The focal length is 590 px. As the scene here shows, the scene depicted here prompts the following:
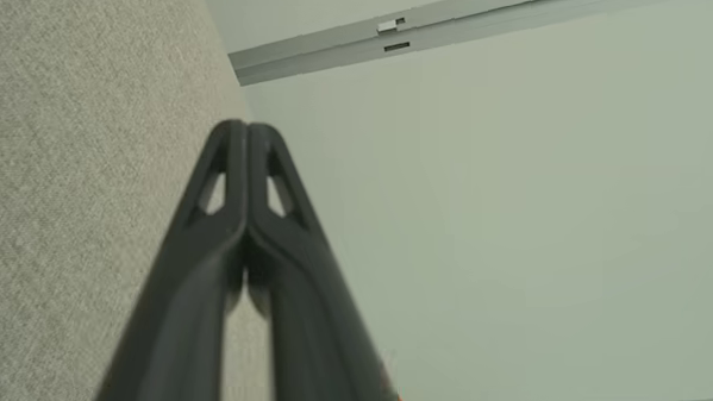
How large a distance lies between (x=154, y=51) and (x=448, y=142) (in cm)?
54.1

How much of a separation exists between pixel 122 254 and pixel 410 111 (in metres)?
0.55

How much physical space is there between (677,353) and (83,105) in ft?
3.45

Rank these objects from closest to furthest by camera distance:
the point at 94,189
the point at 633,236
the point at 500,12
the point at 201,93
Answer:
the point at 94,189, the point at 201,93, the point at 500,12, the point at 633,236

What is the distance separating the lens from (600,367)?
1073 mm

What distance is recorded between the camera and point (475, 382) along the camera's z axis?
112.1cm

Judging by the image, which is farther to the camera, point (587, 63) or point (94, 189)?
point (587, 63)

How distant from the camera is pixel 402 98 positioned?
0.73 m

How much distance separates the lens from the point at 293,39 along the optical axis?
2.164 ft

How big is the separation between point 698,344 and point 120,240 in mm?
1012

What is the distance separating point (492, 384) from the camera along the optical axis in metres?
1.12

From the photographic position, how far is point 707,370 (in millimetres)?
1073

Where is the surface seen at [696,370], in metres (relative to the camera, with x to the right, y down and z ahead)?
(0.514, 0.256, 1.071)

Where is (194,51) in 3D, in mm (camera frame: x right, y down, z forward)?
(-93, -86, 326)

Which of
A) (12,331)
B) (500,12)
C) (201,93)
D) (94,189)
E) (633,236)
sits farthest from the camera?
(633,236)

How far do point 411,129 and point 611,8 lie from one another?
0.25 m

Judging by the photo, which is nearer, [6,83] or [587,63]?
[6,83]

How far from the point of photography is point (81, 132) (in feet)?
0.68

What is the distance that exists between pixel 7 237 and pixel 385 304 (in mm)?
848

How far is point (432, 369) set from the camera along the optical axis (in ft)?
3.61

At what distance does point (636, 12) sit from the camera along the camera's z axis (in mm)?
654

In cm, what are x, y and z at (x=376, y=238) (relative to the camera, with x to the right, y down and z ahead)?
(2.4, 5.3, 88.9)

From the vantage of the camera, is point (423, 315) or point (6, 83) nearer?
point (6, 83)
